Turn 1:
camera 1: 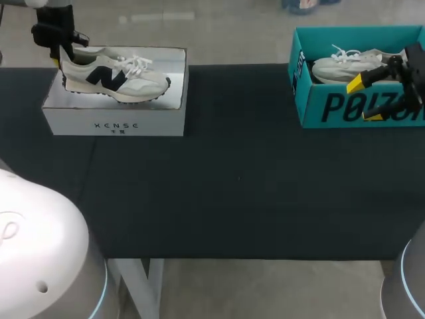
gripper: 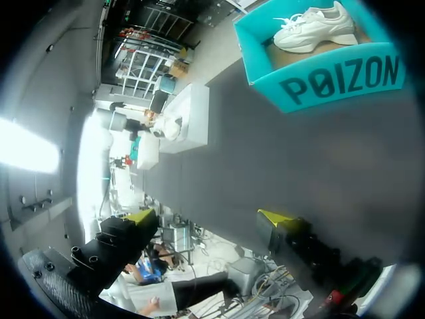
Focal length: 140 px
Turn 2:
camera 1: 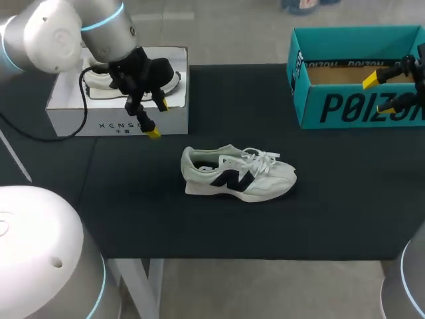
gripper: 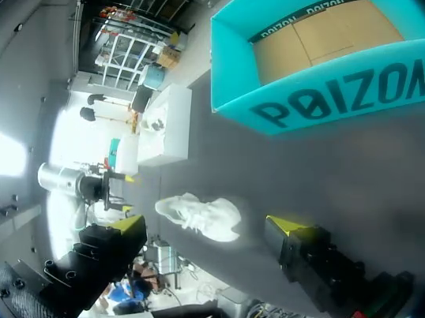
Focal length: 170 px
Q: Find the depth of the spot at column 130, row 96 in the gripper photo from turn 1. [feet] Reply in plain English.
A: Measured from the camera, the spot at column 130, row 96 in the gripper photo from turn 1 is 13.6 ft away.
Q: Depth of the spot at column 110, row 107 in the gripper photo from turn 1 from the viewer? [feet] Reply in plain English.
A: The camera is separated from the spot at column 110, row 107 in the gripper photo from turn 1 by 12.2 ft.
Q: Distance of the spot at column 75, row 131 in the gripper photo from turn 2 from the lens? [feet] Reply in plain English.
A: In camera coordinates, the spot at column 75, row 131 in the gripper photo from turn 2 has a depth of 11.4 ft.
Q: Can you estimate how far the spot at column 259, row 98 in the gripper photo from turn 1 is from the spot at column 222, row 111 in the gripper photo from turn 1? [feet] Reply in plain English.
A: Between the spot at column 222, row 111 in the gripper photo from turn 1 and the spot at column 259, row 98 in the gripper photo from turn 1, the distance is 0.6 ft.
